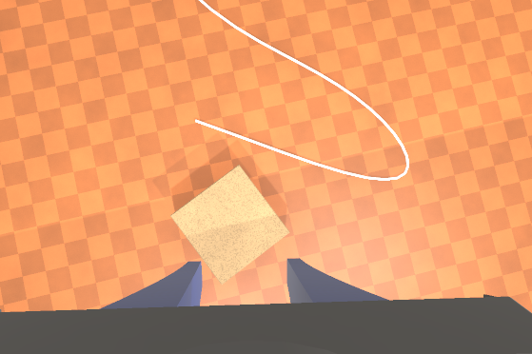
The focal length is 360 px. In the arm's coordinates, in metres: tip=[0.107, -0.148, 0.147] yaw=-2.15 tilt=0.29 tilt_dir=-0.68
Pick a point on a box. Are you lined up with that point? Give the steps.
Box: pixel (229, 224)
Going straight down, the gripper lands at: (236, 229)
Offset right in the image ~ -0.007 m
Offset up in the image ~ 0.006 m
Image right, in the arm's axes = (cos(yaw), sin(yaw)) = (cos(-2.15), sin(-2.15)) = (-0.547, -0.837)
Image up, in the arm's axes = (-sin(yaw), cos(yaw)) = (0.837, -0.547)
Move = offset right * image right + offset up * image up = -0.007 * (-0.547, -0.837) + 0.006 * (0.837, -0.547) = (0.009, 0.003) m
Target = tip + move = (0.107, -0.148) + (0.009, 0.003) = (0.116, -0.145) m
Length of the move = sqrt(0.009**2 + 0.003**2) = 0.009 m
Lined up (within 0.02 m)? 0.009 < 0.02, so yes
